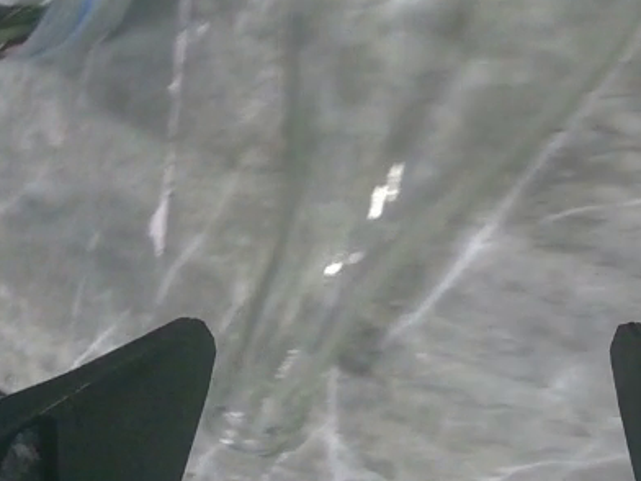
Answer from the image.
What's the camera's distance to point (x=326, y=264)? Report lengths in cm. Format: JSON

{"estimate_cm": 25.5}

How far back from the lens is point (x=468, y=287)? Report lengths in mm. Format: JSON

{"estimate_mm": 231}

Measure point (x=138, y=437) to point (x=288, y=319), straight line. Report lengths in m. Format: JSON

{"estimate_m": 0.151}

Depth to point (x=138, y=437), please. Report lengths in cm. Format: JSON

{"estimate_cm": 12.0}

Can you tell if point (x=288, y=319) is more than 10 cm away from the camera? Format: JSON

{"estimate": true}

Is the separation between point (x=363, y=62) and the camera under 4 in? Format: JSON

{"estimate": false}

